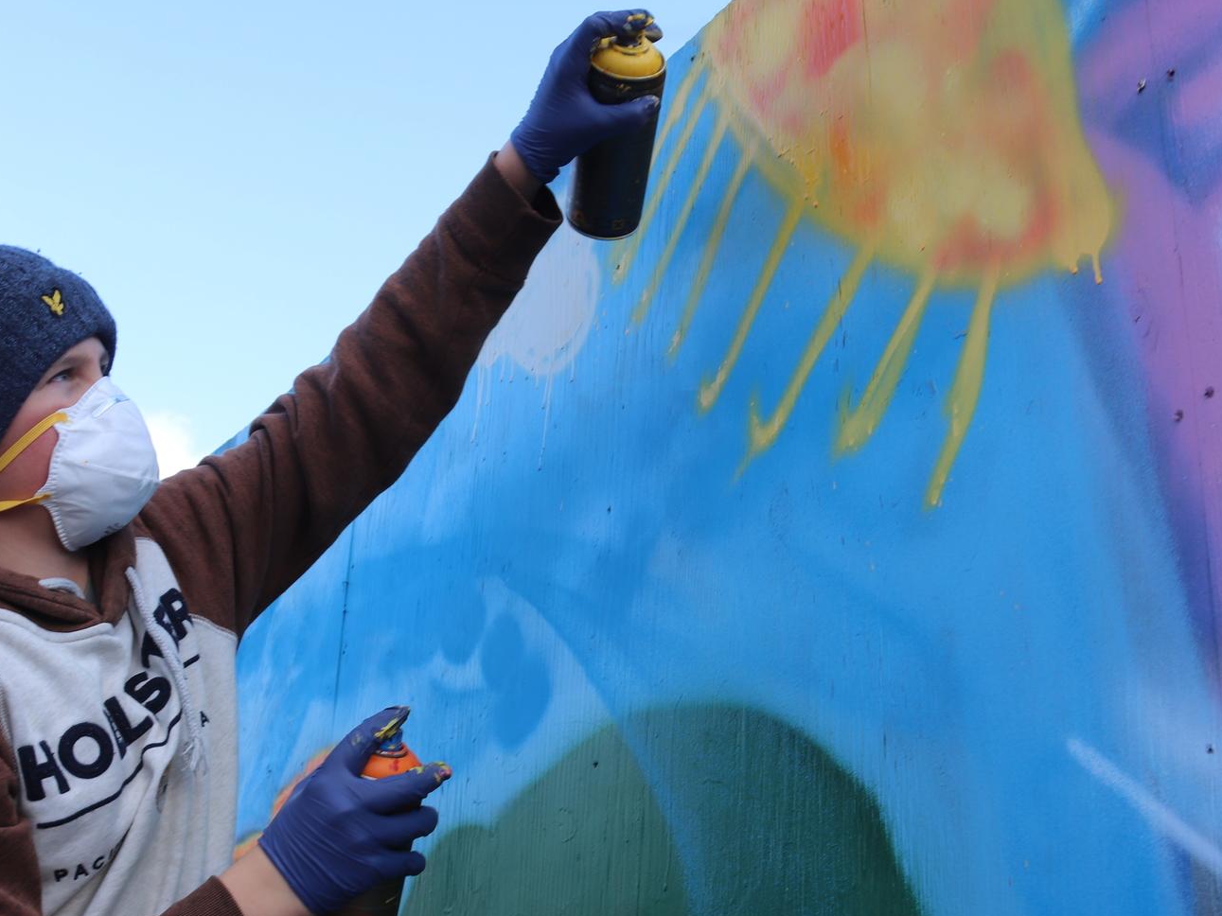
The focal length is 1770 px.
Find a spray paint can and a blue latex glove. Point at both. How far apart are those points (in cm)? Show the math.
Spray paint can: pixel (366, 912), depth ≈ 128.5 cm
Blue latex glove: pixel (352, 821), depth ≈ 124.9 cm
Offset in the image plane ≈ 7.4 cm
Depth offset = 128.5 - 124.9 = 3.6 cm
Straight-line distance = √(offset in the image plane² + depth offset²) = √(7.4² + 3.6²) = 8.2 cm
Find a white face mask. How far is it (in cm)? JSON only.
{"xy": [81, 468], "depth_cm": 136.6}
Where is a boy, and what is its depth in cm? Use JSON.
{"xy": [107, 628], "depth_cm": 137.1}
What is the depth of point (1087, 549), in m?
1.237
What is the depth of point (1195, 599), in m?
1.156
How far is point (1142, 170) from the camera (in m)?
1.252
